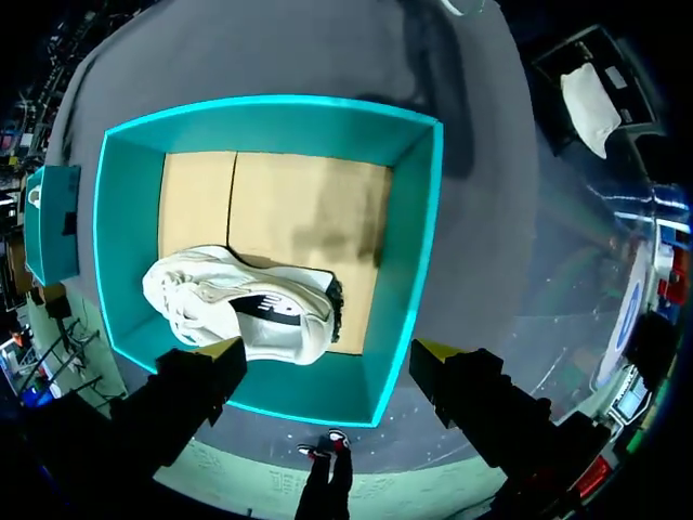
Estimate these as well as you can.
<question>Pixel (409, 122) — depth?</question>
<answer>149 mm</answer>
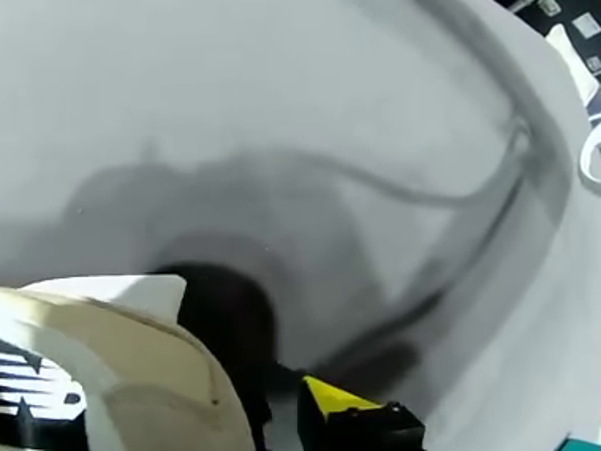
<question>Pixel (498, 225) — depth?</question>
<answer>235 mm</answer>
